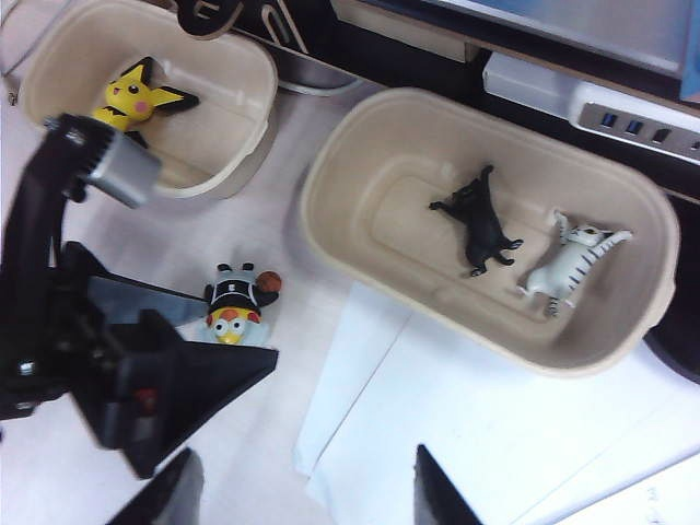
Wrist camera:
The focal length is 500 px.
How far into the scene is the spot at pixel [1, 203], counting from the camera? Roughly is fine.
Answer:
38 cm
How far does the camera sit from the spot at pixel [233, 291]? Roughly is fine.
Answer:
30 cm
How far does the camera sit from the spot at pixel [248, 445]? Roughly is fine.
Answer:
30 cm
